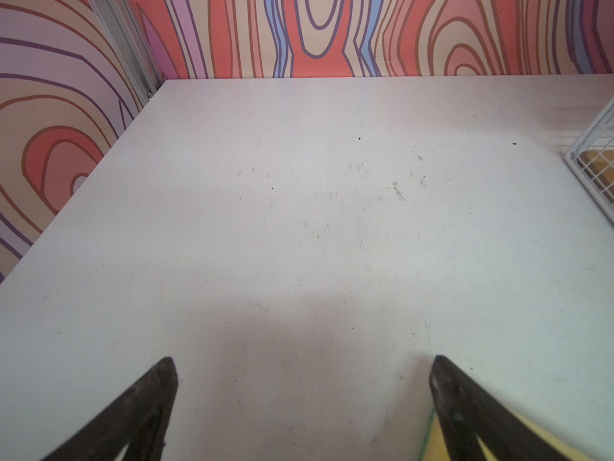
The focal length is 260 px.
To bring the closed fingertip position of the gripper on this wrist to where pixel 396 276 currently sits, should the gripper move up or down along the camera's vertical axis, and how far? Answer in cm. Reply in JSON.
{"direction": "up", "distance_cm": 1.9}

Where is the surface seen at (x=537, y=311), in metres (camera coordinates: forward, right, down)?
(0.165, 0.145, 0.048)

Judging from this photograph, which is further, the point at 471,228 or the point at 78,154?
the point at 78,154

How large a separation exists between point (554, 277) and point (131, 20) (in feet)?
1.791

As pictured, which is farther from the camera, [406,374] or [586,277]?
[586,277]

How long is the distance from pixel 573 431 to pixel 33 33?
507 millimetres

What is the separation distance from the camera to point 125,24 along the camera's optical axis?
1.149 ft

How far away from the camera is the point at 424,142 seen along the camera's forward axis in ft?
0.877

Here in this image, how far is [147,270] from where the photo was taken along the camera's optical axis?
0.193m

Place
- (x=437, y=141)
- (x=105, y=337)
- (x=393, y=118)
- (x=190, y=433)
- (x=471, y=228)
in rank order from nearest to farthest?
(x=190, y=433) < (x=105, y=337) < (x=471, y=228) < (x=437, y=141) < (x=393, y=118)

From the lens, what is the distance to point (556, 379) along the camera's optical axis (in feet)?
0.472

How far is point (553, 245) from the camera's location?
0.628 feet

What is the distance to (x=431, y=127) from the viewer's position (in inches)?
11.10

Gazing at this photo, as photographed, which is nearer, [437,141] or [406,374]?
[406,374]

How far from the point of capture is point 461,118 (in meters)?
0.289

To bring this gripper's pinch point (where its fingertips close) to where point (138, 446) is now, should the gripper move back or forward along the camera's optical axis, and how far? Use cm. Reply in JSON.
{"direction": "back", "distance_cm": 1.7}

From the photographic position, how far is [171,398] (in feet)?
0.304

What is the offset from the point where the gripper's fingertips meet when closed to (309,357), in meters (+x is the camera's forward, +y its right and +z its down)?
(0.059, 0.003, 0.022)

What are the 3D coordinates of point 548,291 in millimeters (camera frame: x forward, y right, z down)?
(172, 158, 37)

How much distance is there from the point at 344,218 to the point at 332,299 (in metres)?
0.067

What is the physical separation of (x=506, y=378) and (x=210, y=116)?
1.161 feet

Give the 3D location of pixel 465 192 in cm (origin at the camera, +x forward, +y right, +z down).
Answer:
(22.6, 13.8, -3.1)

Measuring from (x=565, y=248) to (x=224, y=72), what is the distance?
0.454 metres

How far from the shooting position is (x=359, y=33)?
0.356 metres

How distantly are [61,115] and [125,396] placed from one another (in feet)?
1.130

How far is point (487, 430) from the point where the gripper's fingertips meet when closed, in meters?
0.056

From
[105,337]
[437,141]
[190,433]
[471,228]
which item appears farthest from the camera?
[437,141]
